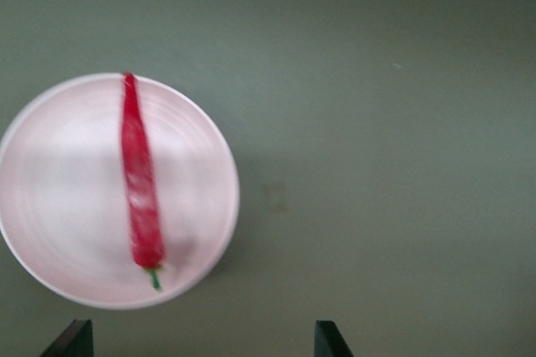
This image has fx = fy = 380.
- When the pink plate seen at column 42, row 193 is dragged toward the photo's centre, which side of it trails, right or left?
= left
- In a sideways sweep starting at the far left edge of the camera view, does the gripper line up with the chili pepper seen at column 139, row 183 after or before its current spot?
= before
- If the gripper swept sideways toward the chili pepper seen at column 139, row 183, which of its sides, left or right, would the gripper reach first, as seen from the camera?
= right
